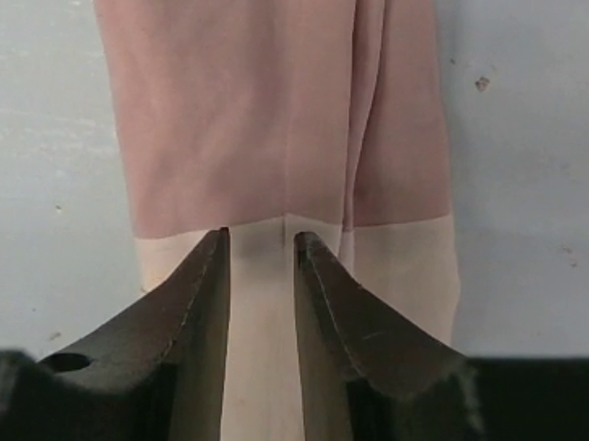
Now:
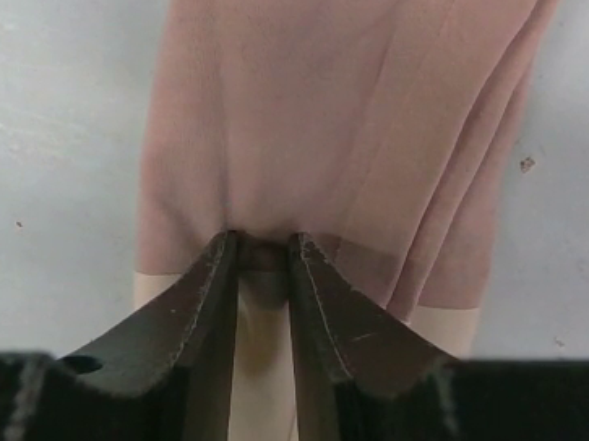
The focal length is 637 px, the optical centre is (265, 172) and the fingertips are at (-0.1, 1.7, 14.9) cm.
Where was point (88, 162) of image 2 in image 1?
[100, 148]
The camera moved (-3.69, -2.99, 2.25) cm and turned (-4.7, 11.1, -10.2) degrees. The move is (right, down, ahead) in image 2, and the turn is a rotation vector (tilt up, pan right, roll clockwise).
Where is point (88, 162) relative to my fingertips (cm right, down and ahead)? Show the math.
In image 1: (100, 148)
Lens distortion: small
With the camera's turn undone = (100, 148) rotated by (4.7, -11.1, 10.2) degrees = (-29, 49)
Disparity in x = -29 - 88 = -117 px
Pixels from centre = -29 - 265 = -294 px
Depth = (focal length · move right - pixels from centre · move ahead) / disparity = (637 · (-3.69) - (-294) · 2.25) / (-117) = (-2350.53 - (-661.5)) / (-117) = -1689.03 / (-117) = 14.4 cm
Right of the camera = (x - centre x) · depth / focal length = (88 - 265) · 14.4 / 637 = -4.0 cm
Down from the camera = (y - centre y) · depth / focal length = (162 - 172) · 14.4 / 637 = -0.2 cm
Offset = (right, down, depth) - fingertips = (-4.0, -0.2, 14.4) - (-0.1, 1.7, 14.9) = (-3.9, -1.9, -0.5) cm
Would closing now pinch that exact spot? maybe
